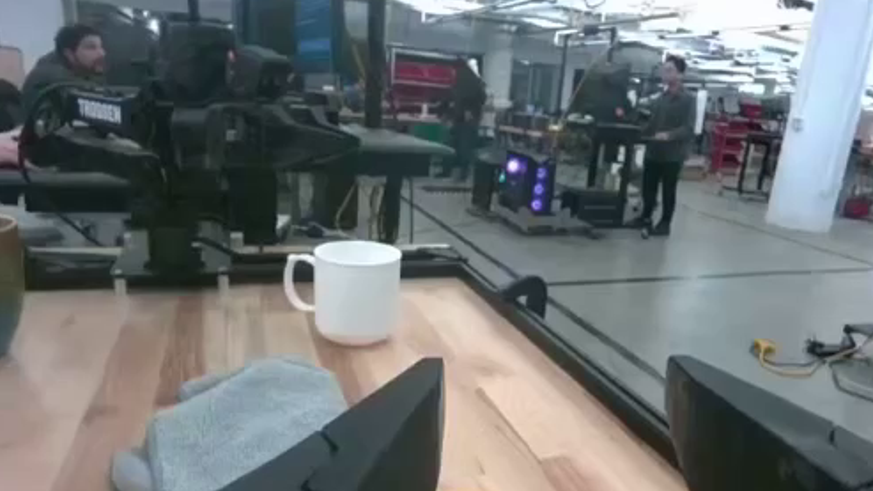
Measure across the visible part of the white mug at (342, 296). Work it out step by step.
Real size: about 10.4 cm
Edge pixels: (342, 241), (342, 344)
Apparent size = 344 - 241 = 103 px
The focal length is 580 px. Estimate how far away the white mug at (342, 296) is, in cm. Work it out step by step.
Distance = focal length * real size / apparent size = 580 * 10.4 / 103 = 58.6 cm
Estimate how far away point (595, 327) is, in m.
3.177
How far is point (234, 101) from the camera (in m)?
0.587
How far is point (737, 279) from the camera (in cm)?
438.6
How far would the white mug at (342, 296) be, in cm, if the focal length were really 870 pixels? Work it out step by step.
Distance = focal length * real size / apparent size = 870 * 10.4 / 103 = 87.8 cm
